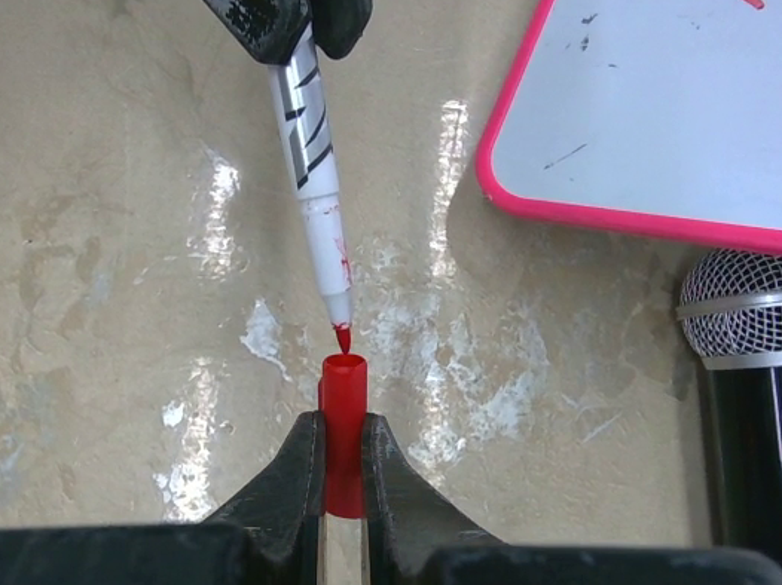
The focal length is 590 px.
Q: Which one is closer up, the marker near 304,134 or the red cap near 344,386?
a: the red cap
b: the marker
A: b
Q: What's the span of the marker near 304,134 along its longest direction?
a: 0.244 metres
b: 0.124 metres
c: 0.063 metres
d: 0.481 metres
A: c
